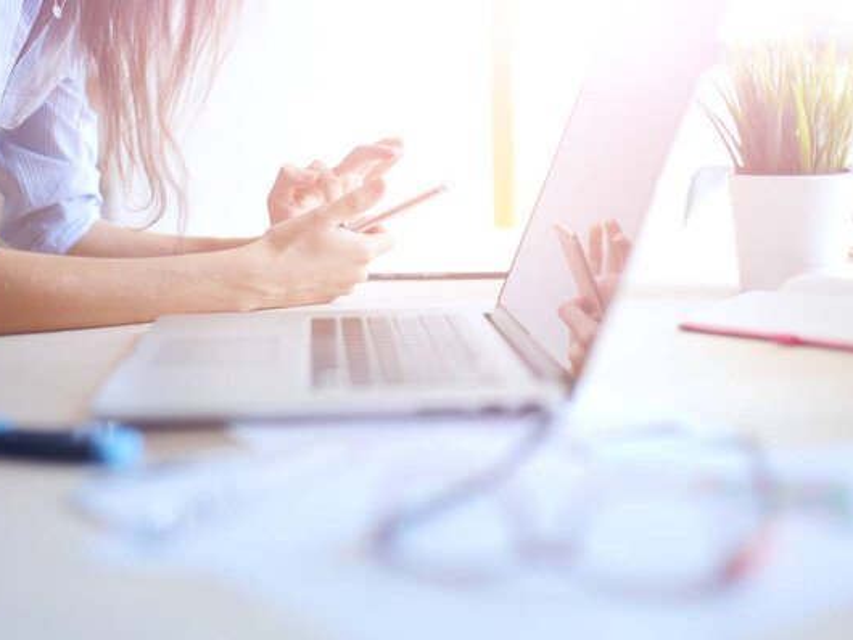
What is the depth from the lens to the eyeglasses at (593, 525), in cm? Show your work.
Edge pixels: (384, 517), (762, 548)
True size parallel to the image plane ≈ 14.4 cm
Size in pixels = √((762 − 384)² + (548 − 517)²) = 379 px
Focal length ≈ 830 px
Distance = focal length × true size / size in pixels = 830 × 14.4 / 379 = 31.5 cm
